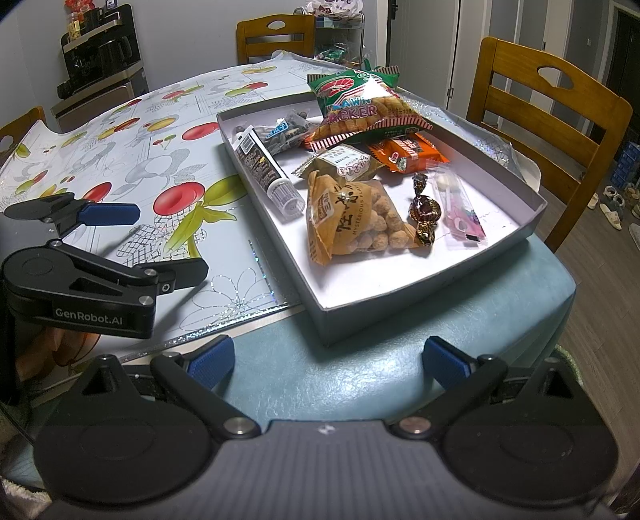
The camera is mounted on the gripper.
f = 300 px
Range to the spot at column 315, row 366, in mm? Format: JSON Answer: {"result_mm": 155}
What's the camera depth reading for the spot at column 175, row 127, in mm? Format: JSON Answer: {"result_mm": 398}
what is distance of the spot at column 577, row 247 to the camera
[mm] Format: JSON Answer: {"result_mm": 1223}
